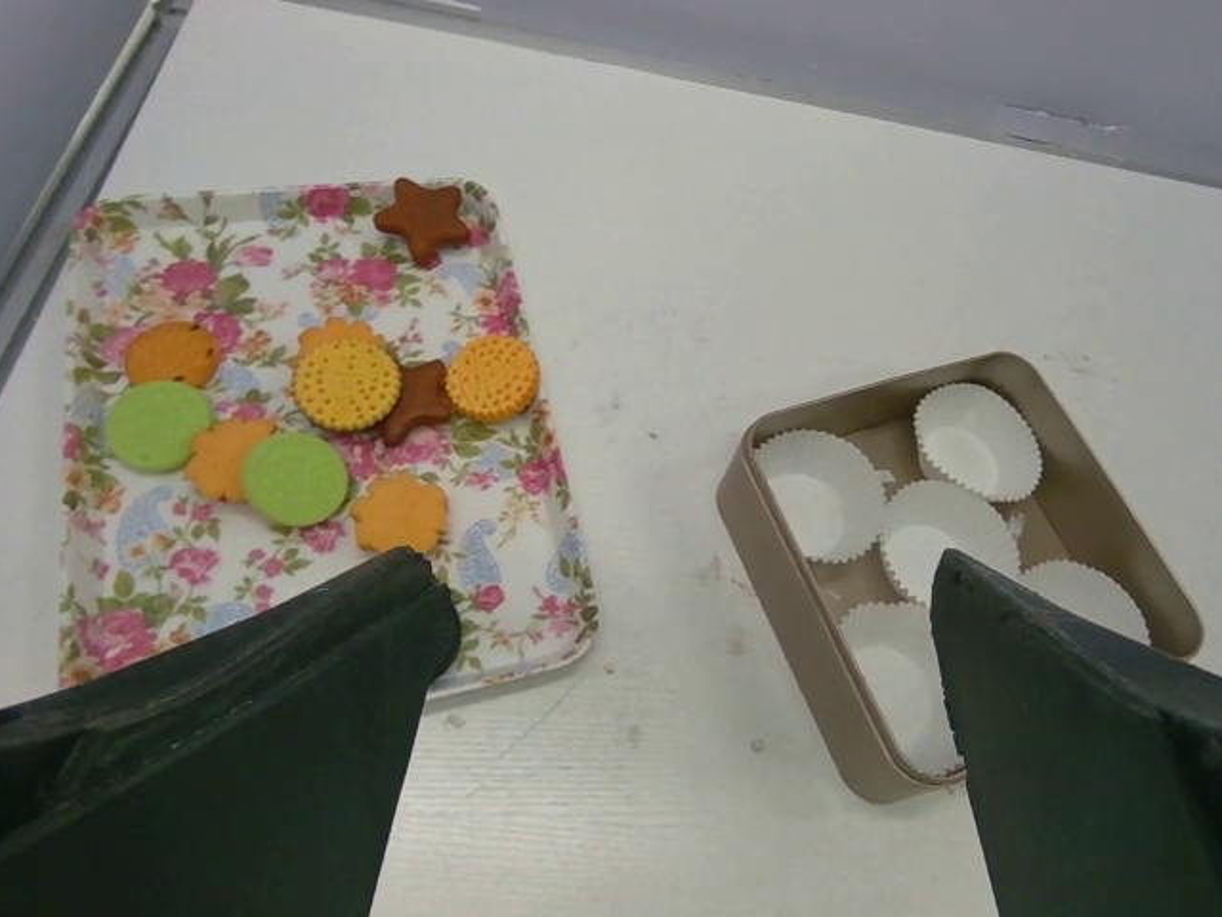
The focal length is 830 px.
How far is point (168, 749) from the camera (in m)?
0.076
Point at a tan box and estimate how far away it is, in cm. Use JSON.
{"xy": [1083, 526], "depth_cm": 45.2}
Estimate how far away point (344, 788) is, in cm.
11.1
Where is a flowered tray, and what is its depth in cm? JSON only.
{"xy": [262, 262], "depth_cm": 44.3}
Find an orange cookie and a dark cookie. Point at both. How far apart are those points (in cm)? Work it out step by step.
Orange cookie: pixel (224, 444), depth ≈ 37.6 cm
Dark cookie: pixel (421, 218), depth ≈ 45.9 cm
Gap in the image plane ≈ 14.2 cm
Depth gap = 45.9 - 37.6 = 8.3 cm
Distance = sqrt(gap in the image plane^2 + depth gap^2) = sqrt(14.2^2 + 8.3^2) = 16.4 cm
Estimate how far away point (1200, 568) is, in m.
0.486
